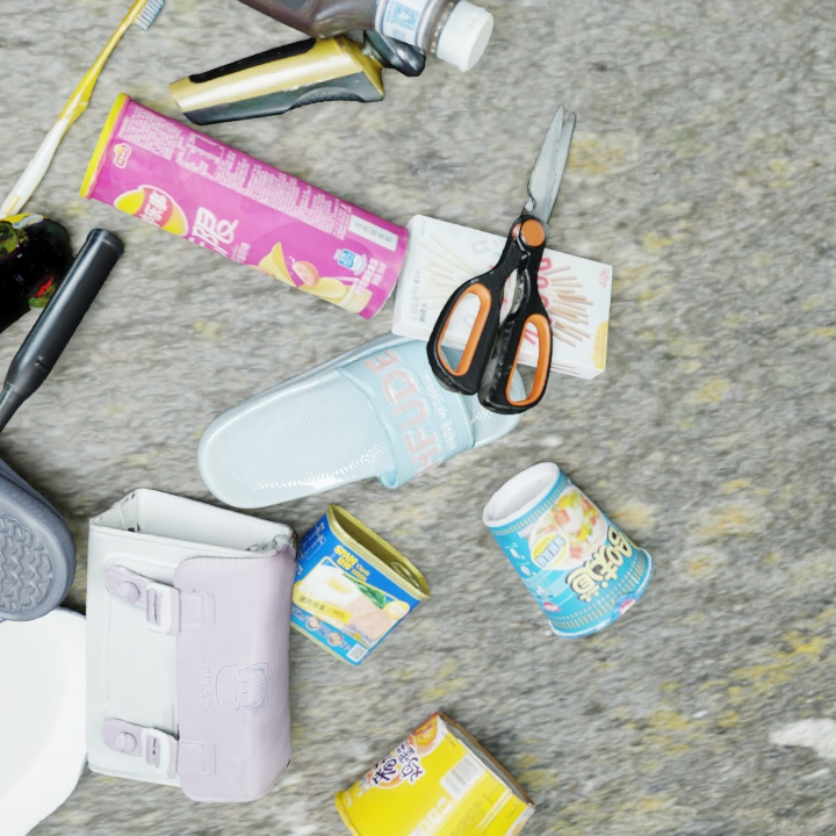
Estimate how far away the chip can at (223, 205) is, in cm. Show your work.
Opposite edges: (97, 143), (400, 274)
Physical size across the line of sight ≈ 22.0 cm
Size in pixels = √((400 − 97)² + (274 − 143)²) = 330 px
Focal length ≈ 1070 px
Depth = focal length × physical size ÷ size in pixels = 1070 × 22.0 ÷ 330 = 71.3 cm
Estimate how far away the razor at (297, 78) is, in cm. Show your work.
Opposite edges: (169, 92), (425, 57)
Physical size across the line of sight ≈ 16.9 cm
Size in pixels = √((425 − 169)² + (92 − 57)²) = 258 px
Depth = focal length × physical size ÷ size in pixels = 1070 × 16.9 ÷ 258 = 70.1 cm
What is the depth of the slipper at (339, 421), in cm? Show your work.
Opposite edges: (198, 468), (518, 417)
Physical size across the line of sight ≈ 23.4 cm
Size in pixels = √((518 − 198)² + (468 − 417)²) = 324 px
Depth = focal length × physical size ÷ size in pixels = 1070 × 23.4 ÷ 324 = 77.3 cm
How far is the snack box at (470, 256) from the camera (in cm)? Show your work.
Opposite edges: (399, 277), (608, 325)
Physical size across the line of sight ≈ 15.4 cm
Size in pixels = √((608 − 399)² + (325 − 277)²) = 214 px
Depth = focal length × physical size ÷ size in pixels = 1070 × 15.4 ÷ 214 = 77.0 cm
